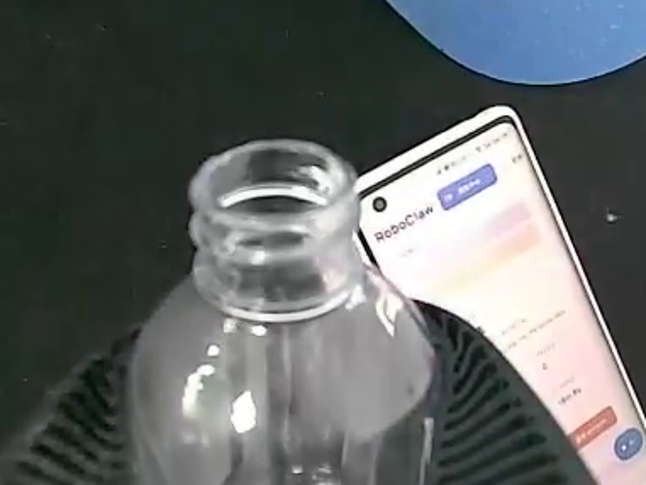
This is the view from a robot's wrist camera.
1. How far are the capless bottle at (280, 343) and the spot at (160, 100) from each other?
0.153 m
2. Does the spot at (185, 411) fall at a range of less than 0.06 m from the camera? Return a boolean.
False
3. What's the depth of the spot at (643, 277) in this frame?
0.286 m
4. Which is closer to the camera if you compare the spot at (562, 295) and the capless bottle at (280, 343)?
The capless bottle at (280, 343)
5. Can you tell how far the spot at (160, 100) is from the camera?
0.236 m
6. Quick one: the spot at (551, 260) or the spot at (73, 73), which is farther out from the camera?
The spot at (551, 260)
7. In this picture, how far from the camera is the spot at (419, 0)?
0.256 m
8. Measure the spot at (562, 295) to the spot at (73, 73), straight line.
0.181 m
